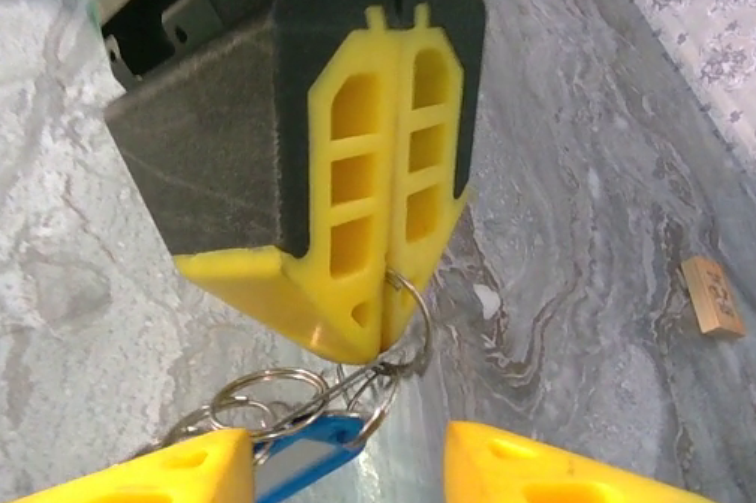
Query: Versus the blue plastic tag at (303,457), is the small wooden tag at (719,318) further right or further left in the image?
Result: right
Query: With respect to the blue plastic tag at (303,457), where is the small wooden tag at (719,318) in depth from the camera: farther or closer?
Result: farther
